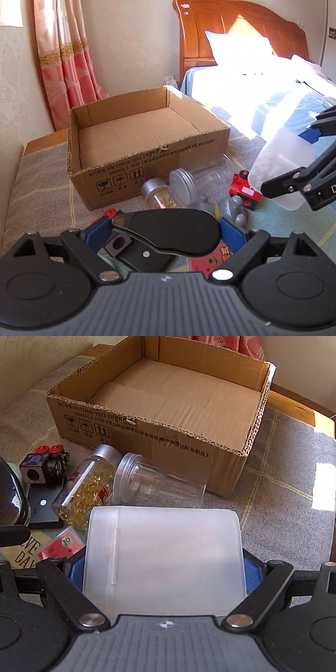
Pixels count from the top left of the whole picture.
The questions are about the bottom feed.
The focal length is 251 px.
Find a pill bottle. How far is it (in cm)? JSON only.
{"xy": [84, 491], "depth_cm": 25.0}
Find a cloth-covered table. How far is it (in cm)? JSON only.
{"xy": [282, 495], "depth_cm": 29.8}
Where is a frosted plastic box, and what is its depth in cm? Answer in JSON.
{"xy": [163, 558], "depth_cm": 10.5}
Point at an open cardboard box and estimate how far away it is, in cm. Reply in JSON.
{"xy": [161, 408], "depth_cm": 34.8}
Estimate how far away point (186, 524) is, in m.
0.11
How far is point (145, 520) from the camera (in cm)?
11.1
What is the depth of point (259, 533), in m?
0.27
